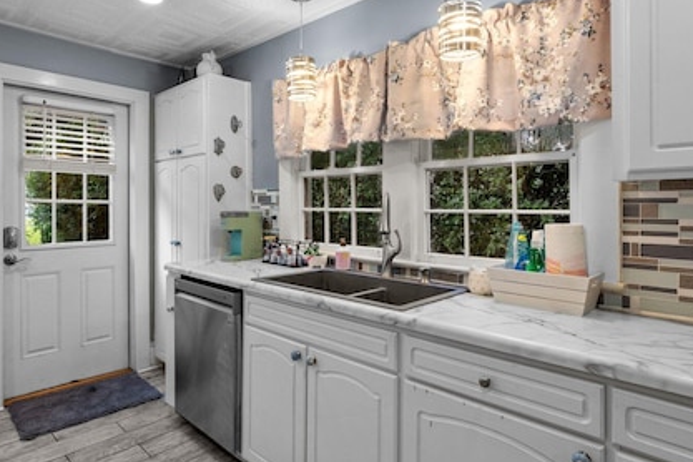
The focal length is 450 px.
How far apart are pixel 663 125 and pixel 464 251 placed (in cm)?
106

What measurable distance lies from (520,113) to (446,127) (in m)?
0.34

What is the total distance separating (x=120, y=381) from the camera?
3217mm

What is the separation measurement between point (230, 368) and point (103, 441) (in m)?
0.93

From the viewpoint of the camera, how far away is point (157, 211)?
11.2 feet

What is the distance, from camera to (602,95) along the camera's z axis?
5.40 ft

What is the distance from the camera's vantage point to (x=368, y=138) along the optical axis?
2.36 m

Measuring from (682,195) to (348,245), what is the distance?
161 centimetres

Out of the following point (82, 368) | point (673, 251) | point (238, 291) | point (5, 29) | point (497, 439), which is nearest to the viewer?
point (497, 439)

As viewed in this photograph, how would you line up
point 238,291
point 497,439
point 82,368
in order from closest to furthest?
point 497,439, point 238,291, point 82,368

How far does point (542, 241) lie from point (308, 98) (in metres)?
1.28

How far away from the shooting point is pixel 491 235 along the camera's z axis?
218 centimetres

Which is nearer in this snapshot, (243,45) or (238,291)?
(238,291)

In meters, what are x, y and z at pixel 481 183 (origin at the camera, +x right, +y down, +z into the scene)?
(0.64, -0.23, 2.21)

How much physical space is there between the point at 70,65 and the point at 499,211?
2948 millimetres

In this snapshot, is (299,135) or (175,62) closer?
(299,135)

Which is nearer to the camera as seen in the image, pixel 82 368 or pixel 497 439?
pixel 497 439

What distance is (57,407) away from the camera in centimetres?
278

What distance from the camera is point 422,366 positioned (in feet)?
4.85

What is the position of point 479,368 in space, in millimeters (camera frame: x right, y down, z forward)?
(382, 396, 1357)

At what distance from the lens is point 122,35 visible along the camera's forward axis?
9.57 ft

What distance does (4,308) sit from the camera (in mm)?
2815

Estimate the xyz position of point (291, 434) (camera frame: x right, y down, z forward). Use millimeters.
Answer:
(-235, 846, 1902)
